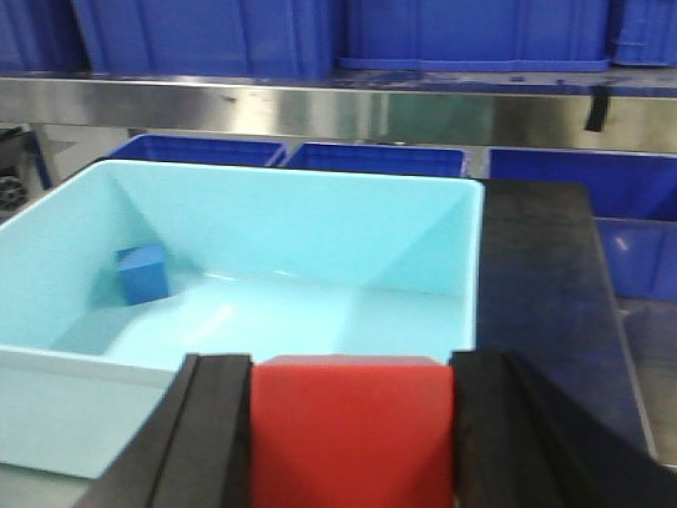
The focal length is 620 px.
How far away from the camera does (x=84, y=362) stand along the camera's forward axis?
30.4 cm

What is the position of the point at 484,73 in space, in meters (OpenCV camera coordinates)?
(0.187, -0.233, 0.782)

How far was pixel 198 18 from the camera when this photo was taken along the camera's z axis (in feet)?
2.457

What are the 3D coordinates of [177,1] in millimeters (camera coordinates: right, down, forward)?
(-195, -307, 745)

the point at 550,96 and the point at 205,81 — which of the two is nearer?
the point at 550,96

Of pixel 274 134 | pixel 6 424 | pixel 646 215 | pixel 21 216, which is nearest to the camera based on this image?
pixel 6 424

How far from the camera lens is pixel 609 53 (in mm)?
779

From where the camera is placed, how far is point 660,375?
1010 mm

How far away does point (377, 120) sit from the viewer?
0.686m

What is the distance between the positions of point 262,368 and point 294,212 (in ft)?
1.311

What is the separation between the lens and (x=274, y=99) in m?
0.704

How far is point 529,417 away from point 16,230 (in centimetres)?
41.7

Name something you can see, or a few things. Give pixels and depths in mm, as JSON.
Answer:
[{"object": "small blue cube", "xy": [145, 276], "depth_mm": 499}, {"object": "light-blue tub", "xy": [324, 215], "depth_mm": 492}]

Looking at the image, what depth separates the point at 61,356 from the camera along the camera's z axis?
30.6cm

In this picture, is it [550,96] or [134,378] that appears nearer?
[134,378]

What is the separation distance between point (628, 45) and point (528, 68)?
0.404 ft

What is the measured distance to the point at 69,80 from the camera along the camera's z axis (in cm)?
76.4

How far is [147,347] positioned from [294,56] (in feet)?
1.387
